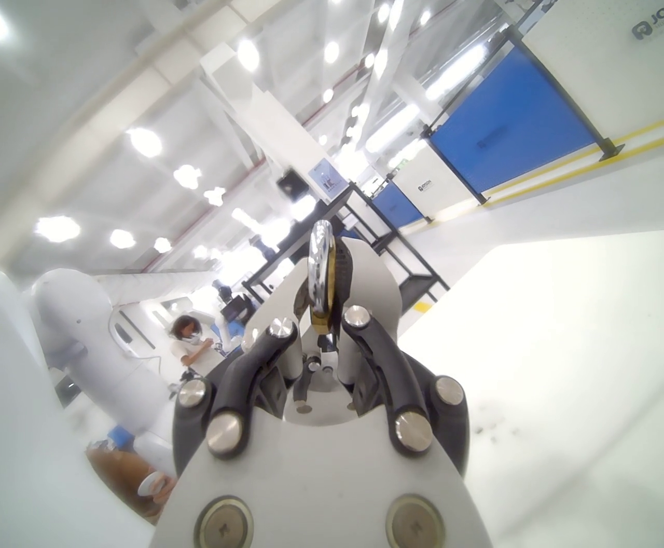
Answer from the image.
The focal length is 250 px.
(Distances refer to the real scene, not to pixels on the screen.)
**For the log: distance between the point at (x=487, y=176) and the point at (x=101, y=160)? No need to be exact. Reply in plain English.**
Around 14 feet.

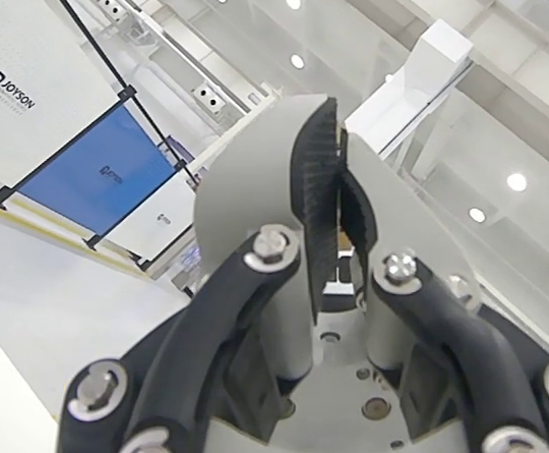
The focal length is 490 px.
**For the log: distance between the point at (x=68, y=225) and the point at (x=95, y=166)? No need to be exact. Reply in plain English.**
Around 2 feet.

